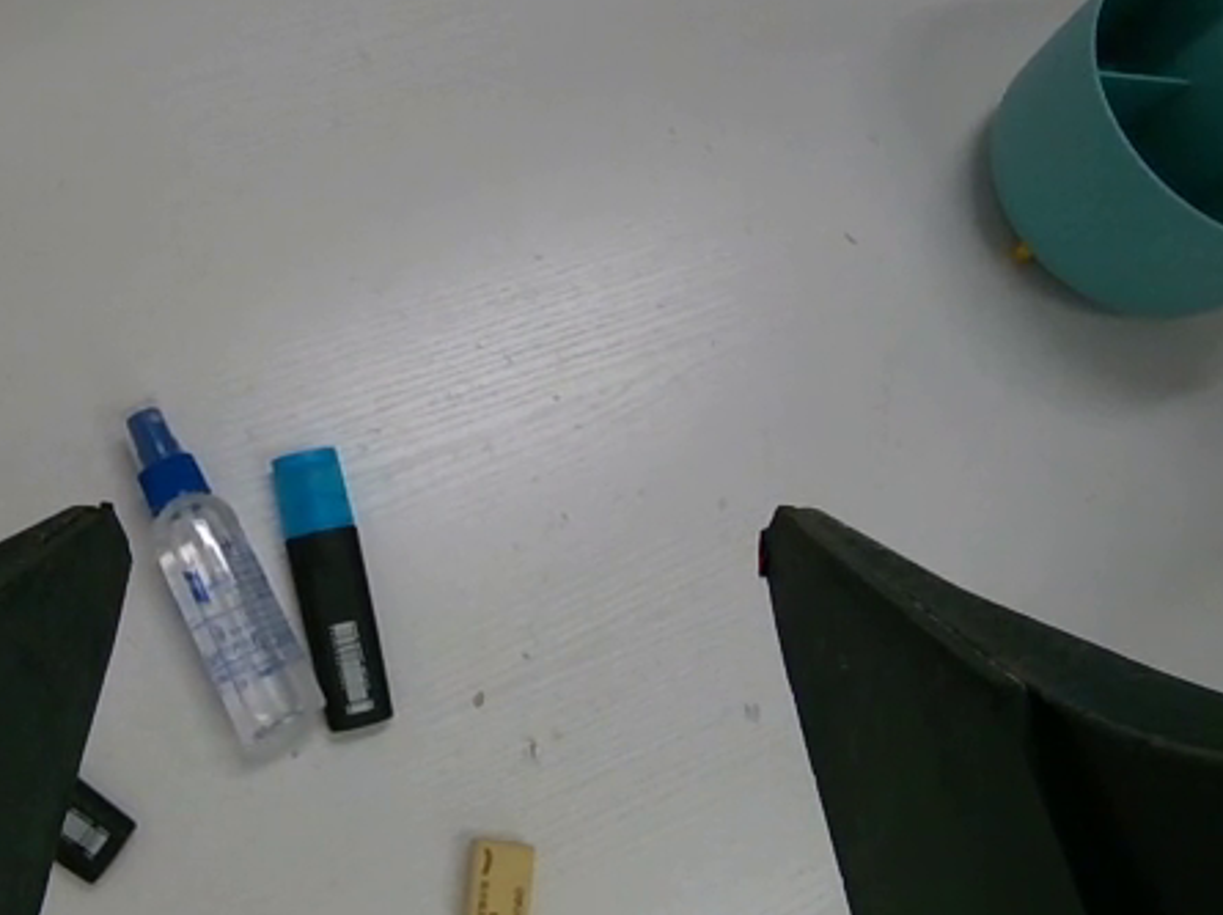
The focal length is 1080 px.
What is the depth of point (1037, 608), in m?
0.457
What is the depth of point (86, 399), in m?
0.419
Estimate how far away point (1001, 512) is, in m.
0.468
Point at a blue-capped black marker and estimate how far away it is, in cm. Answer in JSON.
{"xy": [328, 572], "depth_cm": 40.1}
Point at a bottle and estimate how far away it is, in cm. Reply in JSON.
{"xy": [243, 636], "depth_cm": 38.4}
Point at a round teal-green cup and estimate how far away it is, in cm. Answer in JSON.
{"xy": [1152, 232], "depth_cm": 43.8}
